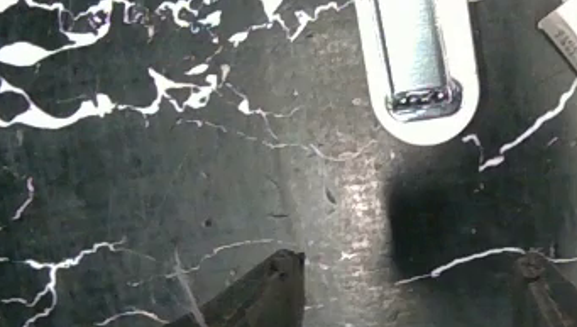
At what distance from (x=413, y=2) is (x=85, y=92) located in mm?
99

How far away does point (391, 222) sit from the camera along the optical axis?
0.645 feet

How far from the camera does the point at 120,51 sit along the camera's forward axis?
214mm

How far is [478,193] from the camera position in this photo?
18.8cm

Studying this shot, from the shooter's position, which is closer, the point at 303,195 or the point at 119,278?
the point at 303,195

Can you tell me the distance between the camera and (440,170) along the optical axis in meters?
0.19

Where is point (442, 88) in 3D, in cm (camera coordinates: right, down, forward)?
(3.7, -1.8, 17.4)

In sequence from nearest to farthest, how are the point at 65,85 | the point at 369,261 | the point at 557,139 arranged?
the point at 557,139, the point at 369,261, the point at 65,85

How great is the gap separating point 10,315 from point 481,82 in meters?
0.15

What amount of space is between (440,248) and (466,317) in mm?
20

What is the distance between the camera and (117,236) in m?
0.22

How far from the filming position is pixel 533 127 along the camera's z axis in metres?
0.18

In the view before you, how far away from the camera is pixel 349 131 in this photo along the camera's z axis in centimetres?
19.7

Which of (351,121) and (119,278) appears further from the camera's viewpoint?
(119,278)

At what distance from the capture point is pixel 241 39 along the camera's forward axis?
203 mm

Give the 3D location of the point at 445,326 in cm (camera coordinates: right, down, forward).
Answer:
(4.3, 4.4, 19.6)

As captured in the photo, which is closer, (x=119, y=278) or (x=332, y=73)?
(x=332, y=73)

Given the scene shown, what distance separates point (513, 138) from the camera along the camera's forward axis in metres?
0.18

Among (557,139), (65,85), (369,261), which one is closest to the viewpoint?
(557,139)

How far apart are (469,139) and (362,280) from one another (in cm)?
4.9

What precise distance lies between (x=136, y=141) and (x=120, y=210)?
21mm

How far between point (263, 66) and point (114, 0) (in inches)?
1.77

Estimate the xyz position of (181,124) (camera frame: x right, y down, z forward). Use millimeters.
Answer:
(-28, -11, 211)
